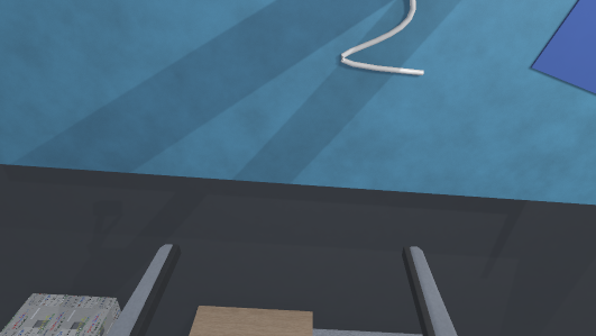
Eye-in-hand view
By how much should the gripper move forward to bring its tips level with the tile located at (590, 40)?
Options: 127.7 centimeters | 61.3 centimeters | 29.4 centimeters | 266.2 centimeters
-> 29.4 centimeters
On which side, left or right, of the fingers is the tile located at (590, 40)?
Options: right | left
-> right
